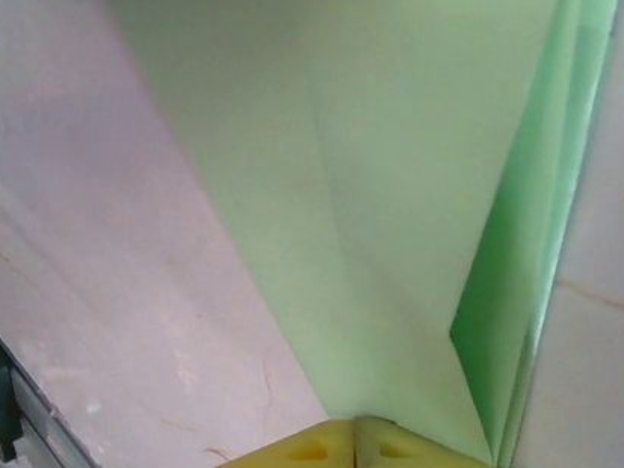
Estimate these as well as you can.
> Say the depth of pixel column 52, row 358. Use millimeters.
About 212 millimeters.
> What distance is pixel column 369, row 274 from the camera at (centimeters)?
About 8.2 centimeters.
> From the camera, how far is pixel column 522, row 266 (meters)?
About 0.064 meters.
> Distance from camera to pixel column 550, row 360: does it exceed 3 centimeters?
Yes.
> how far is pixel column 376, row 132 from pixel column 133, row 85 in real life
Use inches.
About 2.4 inches.
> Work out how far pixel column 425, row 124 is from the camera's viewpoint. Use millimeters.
About 68 millimeters.
